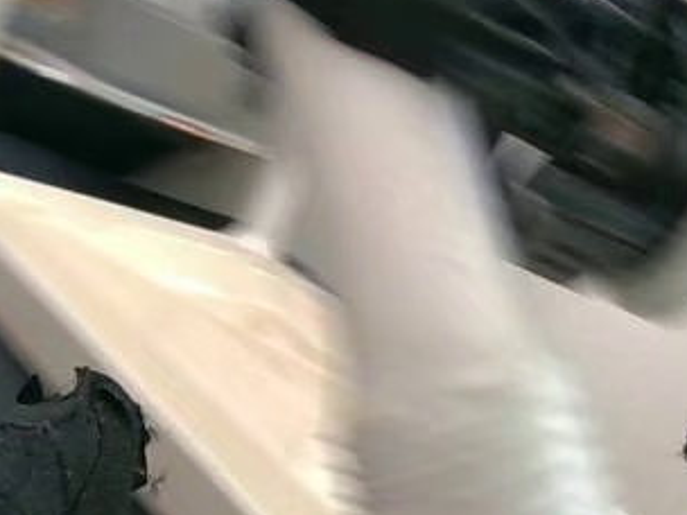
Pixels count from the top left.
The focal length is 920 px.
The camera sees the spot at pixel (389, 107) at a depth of 18.6 centimeters.
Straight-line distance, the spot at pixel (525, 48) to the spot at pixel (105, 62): 80.9 centimeters.
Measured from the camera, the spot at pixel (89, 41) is 92.7 centimeters away.
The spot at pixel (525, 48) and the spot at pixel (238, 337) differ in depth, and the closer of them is the spot at pixel (525, 48).
